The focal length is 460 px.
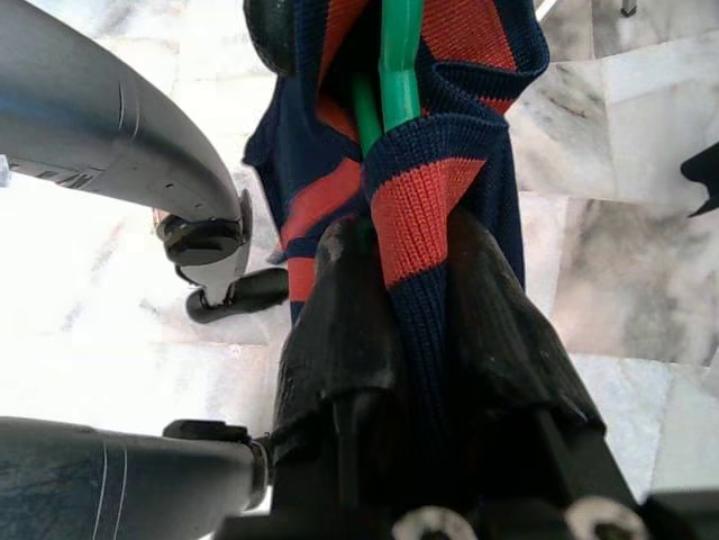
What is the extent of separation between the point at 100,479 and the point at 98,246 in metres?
0.705

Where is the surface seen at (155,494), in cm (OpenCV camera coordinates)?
(-12.1, 13.5, 26.5)

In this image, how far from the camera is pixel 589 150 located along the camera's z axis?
2.986 ft

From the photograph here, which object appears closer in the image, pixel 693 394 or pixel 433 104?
pixel 433 104

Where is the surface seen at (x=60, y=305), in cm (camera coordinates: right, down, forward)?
(-53.4, 7.3, 79.8)

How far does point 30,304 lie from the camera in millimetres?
800

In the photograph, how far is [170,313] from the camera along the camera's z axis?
0.792 m

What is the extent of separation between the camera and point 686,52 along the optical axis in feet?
3.200

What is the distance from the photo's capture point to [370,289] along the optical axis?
0.200ft

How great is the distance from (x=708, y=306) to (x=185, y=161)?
916 mm

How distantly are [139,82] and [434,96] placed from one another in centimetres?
31.3

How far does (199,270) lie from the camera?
1.695 feet

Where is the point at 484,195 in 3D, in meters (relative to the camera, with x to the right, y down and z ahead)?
(0.022, -0.012, 0.079)

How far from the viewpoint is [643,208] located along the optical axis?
87.6 cm

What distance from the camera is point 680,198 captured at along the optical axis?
2.899ft

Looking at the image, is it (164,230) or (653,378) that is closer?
(164,230)

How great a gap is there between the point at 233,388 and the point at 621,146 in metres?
0.880

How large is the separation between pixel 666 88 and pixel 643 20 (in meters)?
0.175

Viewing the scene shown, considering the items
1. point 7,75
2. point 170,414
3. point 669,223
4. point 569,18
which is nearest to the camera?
point 7,75

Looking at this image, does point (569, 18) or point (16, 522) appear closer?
point (16, 522)

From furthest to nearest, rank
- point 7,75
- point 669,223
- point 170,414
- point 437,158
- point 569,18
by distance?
point 569,18 > point 669,223 > point 170,414 > point 7,75 > point 437,158

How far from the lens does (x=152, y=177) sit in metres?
0.343

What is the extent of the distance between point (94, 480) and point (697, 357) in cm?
92.6
